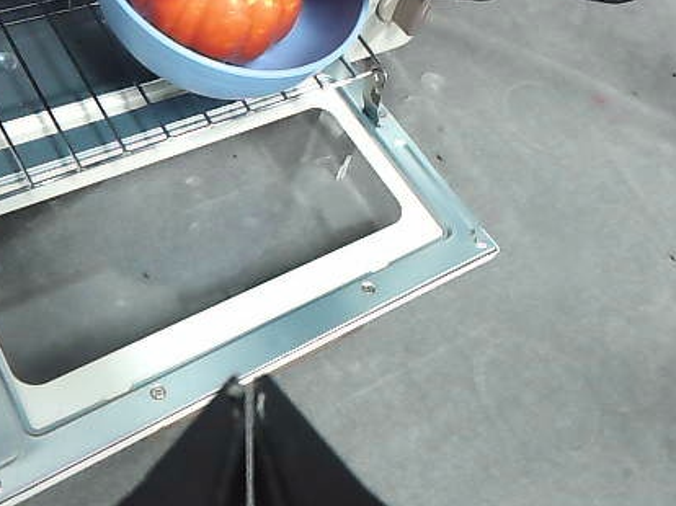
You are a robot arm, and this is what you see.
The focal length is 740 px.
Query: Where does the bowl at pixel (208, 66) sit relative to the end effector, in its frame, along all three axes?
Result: The arm brings its fingertips to the bowl at pixel (208, 66) by translating the gripper 0.019 m to the left, 0.023 m up and 0.209 m forward.
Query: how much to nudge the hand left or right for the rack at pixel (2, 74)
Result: Compared with the fingertips, the rack at pixel (2, 74) sits off to the side by 0.141 m to the left.
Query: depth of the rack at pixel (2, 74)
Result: The estimated depth of the rack at pixel (2, 74) from the camera is 0.418 m.
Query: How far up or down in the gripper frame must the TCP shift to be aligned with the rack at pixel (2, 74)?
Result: From the hand camera's perspective, the rack at pixel (2, 74) is offset from the gripper centerline by 0.002 m up.
